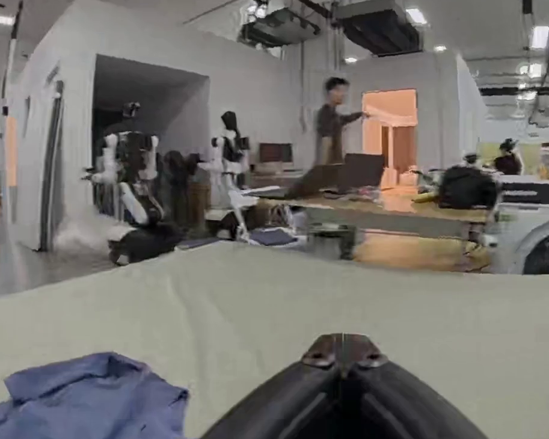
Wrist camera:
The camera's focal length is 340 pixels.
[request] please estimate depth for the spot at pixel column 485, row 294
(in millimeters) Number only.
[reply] 773
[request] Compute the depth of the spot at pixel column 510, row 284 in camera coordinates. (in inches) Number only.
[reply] 32.1
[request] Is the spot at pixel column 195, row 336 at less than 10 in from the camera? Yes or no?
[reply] No.
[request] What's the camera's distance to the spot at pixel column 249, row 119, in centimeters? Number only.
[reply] 573.4
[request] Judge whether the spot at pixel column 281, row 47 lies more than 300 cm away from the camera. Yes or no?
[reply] Yes.
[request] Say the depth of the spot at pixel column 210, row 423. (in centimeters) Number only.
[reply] 40.7
